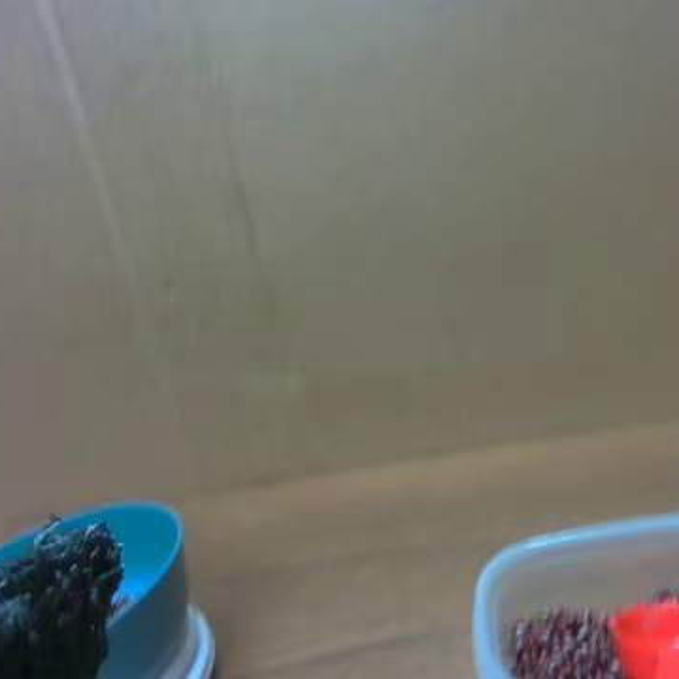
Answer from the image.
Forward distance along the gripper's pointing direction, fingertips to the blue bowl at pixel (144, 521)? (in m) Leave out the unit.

0.259

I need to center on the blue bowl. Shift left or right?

left

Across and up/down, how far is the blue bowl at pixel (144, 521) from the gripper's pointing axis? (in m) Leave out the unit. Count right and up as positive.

-0.194, -0.222

